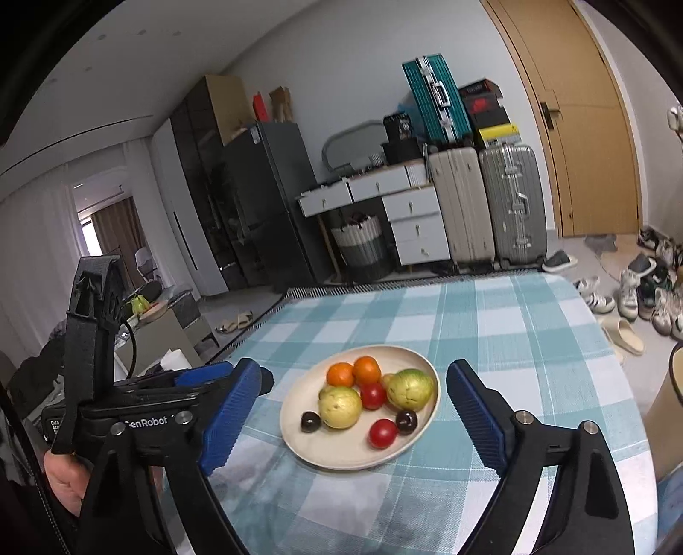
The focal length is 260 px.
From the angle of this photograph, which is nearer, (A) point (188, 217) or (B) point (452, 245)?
(B) point (452, 245)

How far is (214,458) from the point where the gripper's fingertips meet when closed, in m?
0.08

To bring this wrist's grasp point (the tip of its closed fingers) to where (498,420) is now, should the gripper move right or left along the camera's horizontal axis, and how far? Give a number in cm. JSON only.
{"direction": "right", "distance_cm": 5.0}

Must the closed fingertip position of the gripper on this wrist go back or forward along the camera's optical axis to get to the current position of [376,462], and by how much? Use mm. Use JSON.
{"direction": "forward", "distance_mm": 106}

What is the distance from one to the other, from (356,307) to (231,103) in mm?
3307

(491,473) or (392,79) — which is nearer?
(491,473)

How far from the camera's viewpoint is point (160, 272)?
10.571 feet

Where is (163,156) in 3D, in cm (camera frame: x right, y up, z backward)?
(-287.9, 211.3, -275.9)

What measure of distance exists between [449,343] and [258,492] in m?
0.38

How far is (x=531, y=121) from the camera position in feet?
5.28

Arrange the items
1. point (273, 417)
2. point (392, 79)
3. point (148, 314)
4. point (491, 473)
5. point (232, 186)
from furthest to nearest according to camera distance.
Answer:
point (232, 186) → point (392, 79) → point (148, 314) → point (273, 417) → point (491, 473)

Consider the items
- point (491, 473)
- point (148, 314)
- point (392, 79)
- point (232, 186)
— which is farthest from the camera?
point (232, 186)

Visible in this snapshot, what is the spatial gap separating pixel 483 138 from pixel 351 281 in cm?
162.6

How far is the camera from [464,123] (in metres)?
1.38

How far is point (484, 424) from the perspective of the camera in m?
0.08

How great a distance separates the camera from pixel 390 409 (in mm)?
328

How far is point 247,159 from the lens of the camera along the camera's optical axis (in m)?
2.15

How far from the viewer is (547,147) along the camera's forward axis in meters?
1.67

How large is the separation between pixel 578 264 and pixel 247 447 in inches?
85.97

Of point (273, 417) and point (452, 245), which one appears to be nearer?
point (273, 417)

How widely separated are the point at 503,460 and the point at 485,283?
22.39 inches

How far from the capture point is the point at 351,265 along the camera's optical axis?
222.6cm

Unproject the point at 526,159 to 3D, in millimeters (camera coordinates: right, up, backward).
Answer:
(1119, 883, -1256)

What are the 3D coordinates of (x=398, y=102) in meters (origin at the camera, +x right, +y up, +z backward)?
(0.423, 1.818, -1.949)

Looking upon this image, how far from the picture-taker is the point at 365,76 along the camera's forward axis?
1.93 m

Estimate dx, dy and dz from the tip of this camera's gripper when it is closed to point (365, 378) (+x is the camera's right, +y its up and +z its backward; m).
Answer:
(0.015, -0.082, -0.235)

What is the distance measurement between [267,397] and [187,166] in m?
3.73
